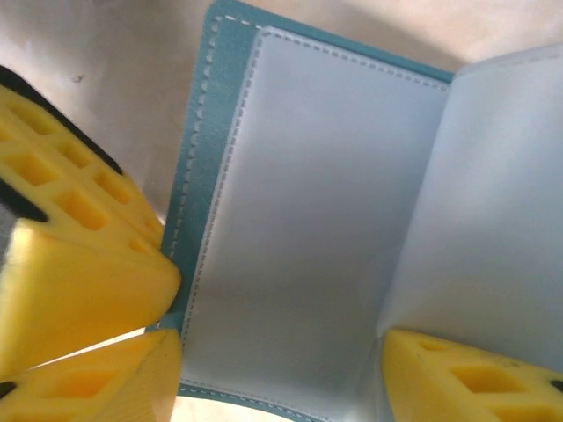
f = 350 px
The card holder @ (325, 221) is at a depth of 87 millimetres.
From the lens, the spot at (514, 212) is about 72 millimetres away.
Relative to the camera, the spot at (337, 81) sits at a depth of 79 millimetres.
Relative to the camera, the spot at (384, 25) sits at a depth of 93 millimetres.
Measured from the camera, the spot at (354, 253) is 88 millimetres away.
